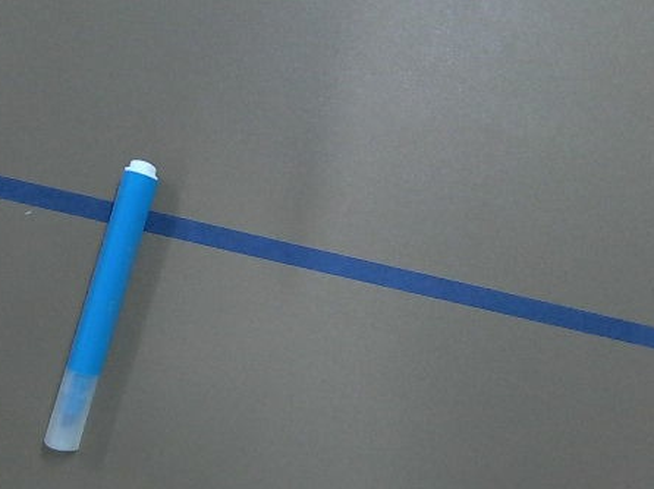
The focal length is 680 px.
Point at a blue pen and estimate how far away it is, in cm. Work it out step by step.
Pixel: (137, 186)
Edges: (59, 450), (145, 161)
Apparent size = sqrt((145 - 59)^2 + (450 - 161)^2) = 302 px
Physical size: about 13.5 cm
Depth = focal length * physical size / apparent size = 680 * 13.5 / 302 = 30.4 cm
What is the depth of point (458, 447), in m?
0.321
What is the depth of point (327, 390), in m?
0.317
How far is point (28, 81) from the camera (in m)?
0.308
